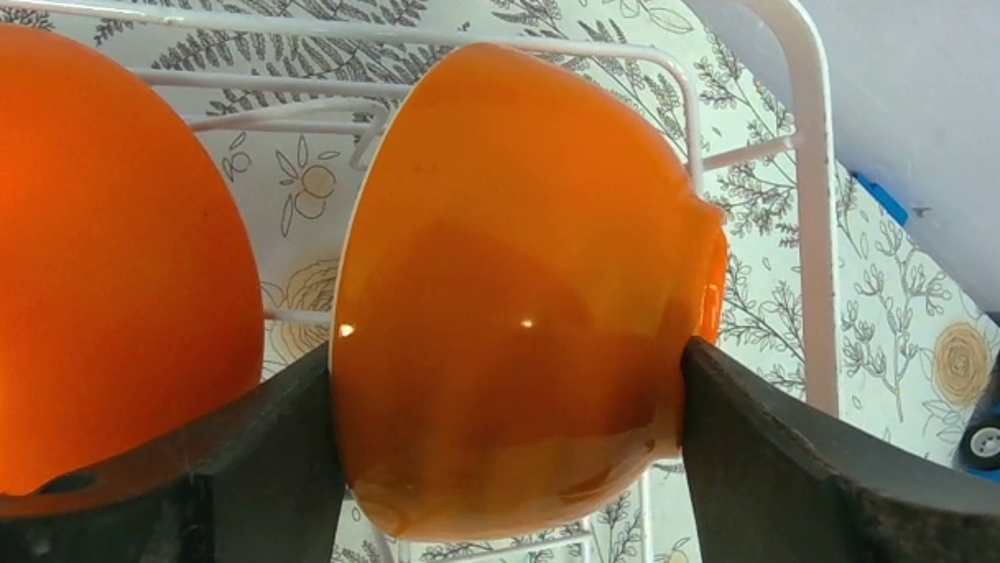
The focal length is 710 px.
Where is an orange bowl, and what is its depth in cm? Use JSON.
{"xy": [535, 264], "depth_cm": 11.4}
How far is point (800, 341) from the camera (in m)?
0.30
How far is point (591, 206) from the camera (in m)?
0.12
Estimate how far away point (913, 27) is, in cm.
24.9
